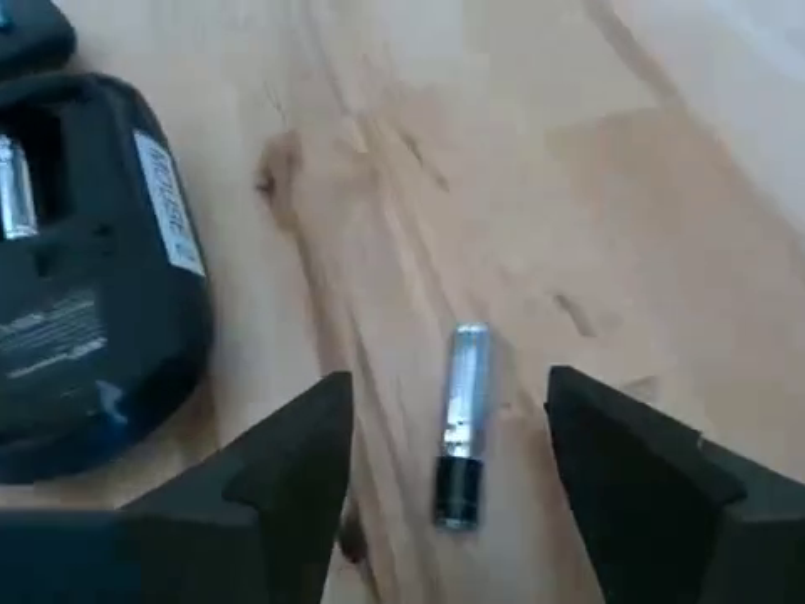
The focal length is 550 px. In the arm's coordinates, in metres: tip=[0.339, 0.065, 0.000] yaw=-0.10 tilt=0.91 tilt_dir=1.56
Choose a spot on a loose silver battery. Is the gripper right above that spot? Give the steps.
Loose silver battery: pixel (462, 426)
Where the gripper would land: (460, 417)
Error right in the image ≈ 0.000 m
Error up in the image ≈ -0.002 m
Image right, in the arm's axes = (cos(yaw), sin(yaw)) = (cos(-0.10), sin(-0.10)) = (0.995, -0.100)
Image up, in the arm's axes = (-sin(yaw), cos(yaw)) = (0.100, 0.995)
Move = error right * image right + error up * image up = 0.000 * (0.995, -0.100) + (-0.002) * (0.100, 0.995) = (0.000, -0.002) m
Goal = tip + move = (0.339, 0.065) + (0.000, -0.002) = (0.339, 0.063) m
Length of the move = sqrt(0.000^2 + (-0.002)^2) = 0.002 m
Lined up (within 0.02 m)? 0.002 < 0.02, so yes
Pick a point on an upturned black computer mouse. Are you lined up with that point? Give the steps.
Upturned black computer mouse: pixel (49, 267)
Where the gripper would land: (460, 417)
Error right in the image ≈ -0.088 m
Error up in the image ≈ 0.027 m
Image right, in the arm's axes = (cos(yaw), sin(yaw)) = (cos(-0.10), sin(-0.10)) = (0.995, -0.100)
Image up, in the arm's axes = (-sin(yaw), cos(yaw)) = (0.100, 0.995)
Move = error right * image right + error up * image up = -0.088 * (0.995, -0.100) + 0.027 * (0.100, 0.995) = (-0.085, 0.036) m
Goal = tip + move = (0.339, 0.065) + (-0.085, 0.036) = (0.254, 0.101) m
Length of the move = sqrt((-0.085)^2 + 0.036^2) = 0.092 m
Lined up (within 0.02 m)? 0.092 >= 0.02, so no
